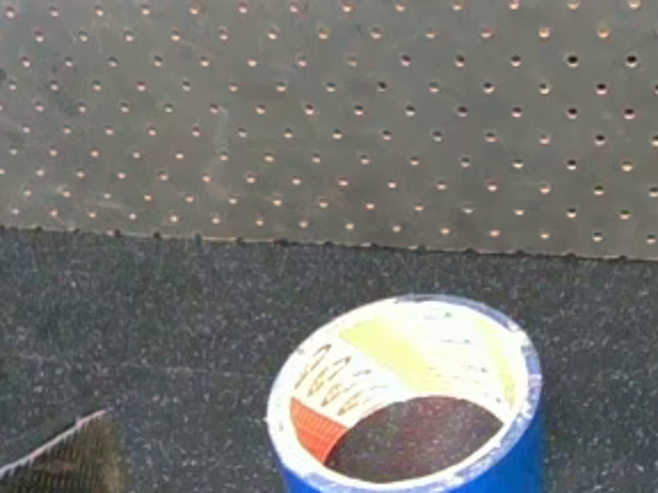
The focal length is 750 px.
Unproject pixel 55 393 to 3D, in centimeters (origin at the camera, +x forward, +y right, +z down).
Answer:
(35.6, -11.6, 6.3)

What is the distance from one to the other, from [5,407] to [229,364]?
0.310 ft

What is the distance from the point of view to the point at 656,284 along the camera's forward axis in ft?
1.113

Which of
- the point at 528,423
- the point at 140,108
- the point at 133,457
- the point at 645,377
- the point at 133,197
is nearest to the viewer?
the point at 528,423

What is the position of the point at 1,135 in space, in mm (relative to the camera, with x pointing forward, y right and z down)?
(450, -179, -63)

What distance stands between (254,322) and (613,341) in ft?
0.548

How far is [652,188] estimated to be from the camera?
13.13 inches

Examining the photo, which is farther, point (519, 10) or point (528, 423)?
point (519, 10)

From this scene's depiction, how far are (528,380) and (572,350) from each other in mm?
83

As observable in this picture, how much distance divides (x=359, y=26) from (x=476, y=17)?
55mm

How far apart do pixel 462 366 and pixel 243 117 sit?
0.179 m

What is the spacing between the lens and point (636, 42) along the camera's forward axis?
30.2cm

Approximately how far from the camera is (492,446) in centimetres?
22.9

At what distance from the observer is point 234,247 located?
1.408 ft

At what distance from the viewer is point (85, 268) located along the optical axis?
1.432 feet

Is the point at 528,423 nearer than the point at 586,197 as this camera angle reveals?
Yes

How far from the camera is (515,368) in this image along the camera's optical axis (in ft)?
0.831

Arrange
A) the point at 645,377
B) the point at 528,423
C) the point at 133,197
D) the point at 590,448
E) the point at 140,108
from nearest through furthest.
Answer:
1. the point at 528,423
2. the point at 590,448
3. the point at 645,377
4. the point at 140,108
5. the point at 133,197

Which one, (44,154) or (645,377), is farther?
(44,154)

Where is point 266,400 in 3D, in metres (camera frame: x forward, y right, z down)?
(0.327, -0.024, 0.064)

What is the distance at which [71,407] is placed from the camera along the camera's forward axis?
1.134 feet

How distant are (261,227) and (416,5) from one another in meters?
0.154

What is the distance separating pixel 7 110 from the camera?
0.439 metres
